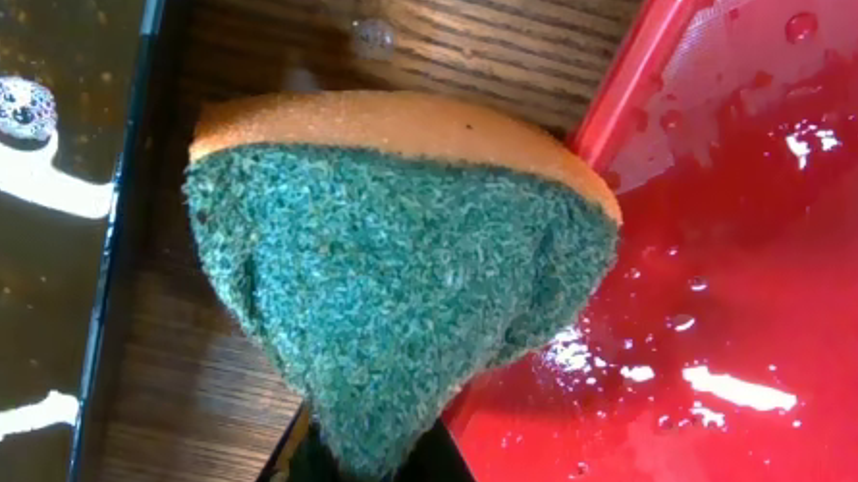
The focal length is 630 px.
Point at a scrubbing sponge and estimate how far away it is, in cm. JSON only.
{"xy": [405, 222], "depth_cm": 7.0}
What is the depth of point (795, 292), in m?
0.115
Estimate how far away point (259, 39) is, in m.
0.101
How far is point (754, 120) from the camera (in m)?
0.101
